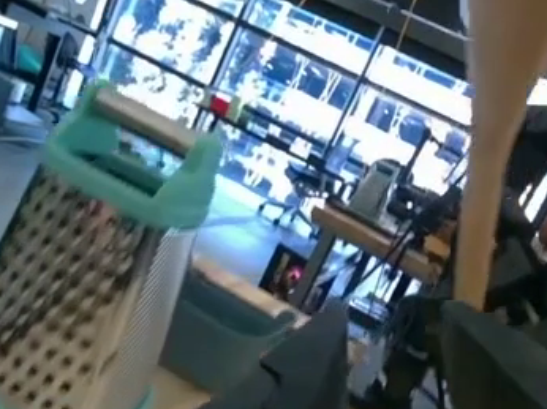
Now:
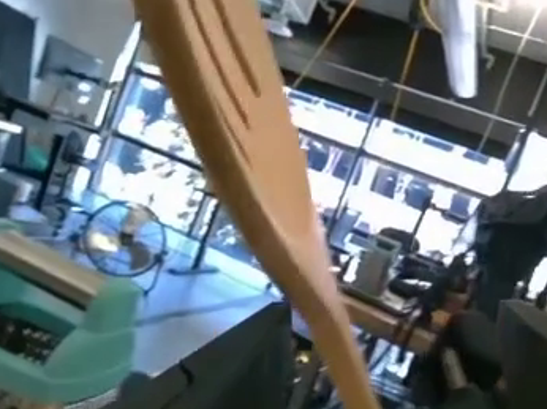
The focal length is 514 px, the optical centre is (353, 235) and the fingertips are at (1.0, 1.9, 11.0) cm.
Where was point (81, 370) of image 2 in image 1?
[180, 205]
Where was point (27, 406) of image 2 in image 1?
[142, 228]
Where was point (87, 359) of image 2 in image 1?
[185, 197]
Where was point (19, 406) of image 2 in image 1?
[135, 227]
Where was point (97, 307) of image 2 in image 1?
[195, 153]
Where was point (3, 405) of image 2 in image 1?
[121, 225]
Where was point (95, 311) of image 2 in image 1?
[193, 157]
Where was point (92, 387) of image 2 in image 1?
[187, 221]
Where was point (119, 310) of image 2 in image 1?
[211, 156]
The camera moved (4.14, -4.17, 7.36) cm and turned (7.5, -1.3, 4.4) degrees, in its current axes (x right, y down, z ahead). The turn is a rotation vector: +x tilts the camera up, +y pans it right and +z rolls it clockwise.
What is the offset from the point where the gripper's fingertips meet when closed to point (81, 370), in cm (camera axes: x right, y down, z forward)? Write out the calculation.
Match in image 1: (180, 205)
Lens distortion: small
With the camera's turn undone = (180, 205) rotated by (-7.5, 1.3, -4.4) degrees = (193, 285)
Parallax in x = 193 - 81 = 112 px
Pixels from centre = 193 - 353 = -160 px
Depth = (focal length × move right - pixels from centre × move ahead) / parallax = (514 × 4.14 - (-160) × 7.36) / 112 = (2127.96 - (-1177.6)) / 112 = 3305.56 / 112 = 29.5 cm
Right of the camera ≈ -15.7 cm
Down from the camera ≈ 7.9 cm
From the fingertips = (right, down, depth) - fingertips = (-15.7, 7.9, 29.5) - (1.0, 1.9, 11.0) = (-16.7, 6.0, 18.5) cm
Would closing now pinch that exact spot? no
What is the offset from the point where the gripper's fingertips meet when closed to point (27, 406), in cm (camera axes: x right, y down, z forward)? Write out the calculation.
Match in image 1: (142, 228)
Lens distortion: small
With the camera's turn undone = (142, 228) rotated by (-7.5, 1.3, -4.4) degrees = (156, 311)
Parallax in x = 156 - 27 = 129 px
Pixels from centre = 156 - 353 = -197 px
Depth = (focal length × move right - pixels from centre × move ahead) / parallax = (514 × 4.14 - (-197) × 7.36) / 129 = (2127.96 - (-1449.92)) / 129 = 3577.88 / 129 = 27.7 cm
Right of the camera ≈ -17.8 cm
Down from the camera ≈ 9.4 cm
From the fingertips = (right, down, depth) - fingertips = (-17.8, 9.4, 27.7) - (1.0, 1.9, 11.0) = (-18.8, 7.5, 16.7) cm
Would closing now pinch that exact spot? no
